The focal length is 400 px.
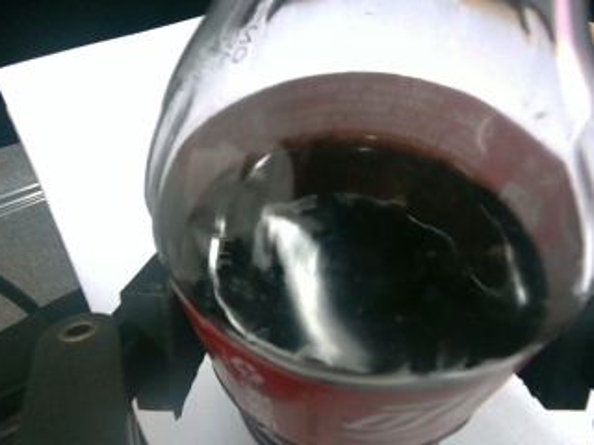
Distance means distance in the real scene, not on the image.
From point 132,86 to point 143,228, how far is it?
0.181 m

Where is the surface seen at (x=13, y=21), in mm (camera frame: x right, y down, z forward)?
(-636, -453, 921)

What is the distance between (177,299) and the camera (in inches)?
2.99

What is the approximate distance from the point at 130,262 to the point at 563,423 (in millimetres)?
228

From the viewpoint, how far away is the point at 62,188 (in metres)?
0.283

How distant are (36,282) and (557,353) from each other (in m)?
1.331

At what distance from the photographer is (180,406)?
0.079 m

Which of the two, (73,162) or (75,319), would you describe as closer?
(75,319)

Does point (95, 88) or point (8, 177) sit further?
point (8, 177)

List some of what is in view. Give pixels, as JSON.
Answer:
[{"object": "cola bottle", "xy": [362, 241]}]

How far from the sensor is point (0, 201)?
4.452 ft

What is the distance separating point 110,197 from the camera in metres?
0.274

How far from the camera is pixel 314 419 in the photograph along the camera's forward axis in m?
0.068

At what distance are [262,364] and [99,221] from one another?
0.234 meters

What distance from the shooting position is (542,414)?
0.167 meters

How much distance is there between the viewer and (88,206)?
26.9 cm

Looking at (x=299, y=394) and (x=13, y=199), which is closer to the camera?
(x=299, y=394)

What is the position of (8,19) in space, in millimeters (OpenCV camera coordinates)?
(-646, -456, 917)
